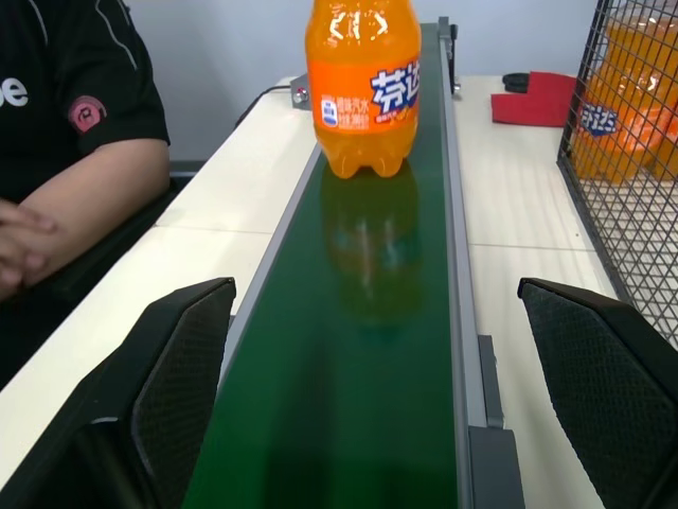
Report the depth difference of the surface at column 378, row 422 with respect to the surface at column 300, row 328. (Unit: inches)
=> -1.3 in
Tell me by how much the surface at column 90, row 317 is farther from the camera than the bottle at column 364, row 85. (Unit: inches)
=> 2.8 in
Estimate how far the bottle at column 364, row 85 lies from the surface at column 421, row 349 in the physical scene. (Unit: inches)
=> 5.4 in
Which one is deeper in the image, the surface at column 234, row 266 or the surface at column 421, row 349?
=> The surface at column 234, row 266
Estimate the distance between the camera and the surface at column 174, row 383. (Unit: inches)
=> 2.6 in
